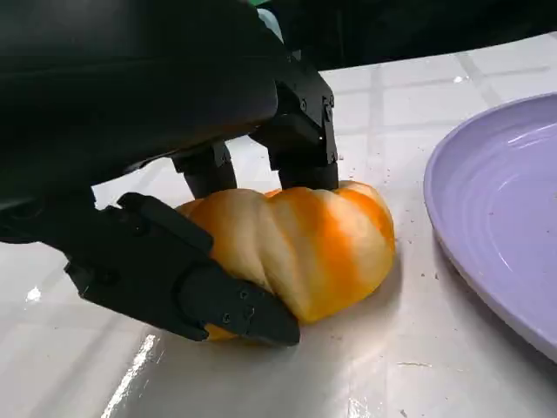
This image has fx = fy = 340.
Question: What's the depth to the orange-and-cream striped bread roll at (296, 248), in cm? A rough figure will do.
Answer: 12

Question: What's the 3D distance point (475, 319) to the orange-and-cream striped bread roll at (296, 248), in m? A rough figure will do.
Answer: 0.07

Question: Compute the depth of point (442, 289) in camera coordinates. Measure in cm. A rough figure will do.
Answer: 14

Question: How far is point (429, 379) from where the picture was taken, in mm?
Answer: 115

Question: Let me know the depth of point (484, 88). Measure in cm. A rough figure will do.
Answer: 29

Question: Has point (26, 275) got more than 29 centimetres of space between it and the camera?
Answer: No.

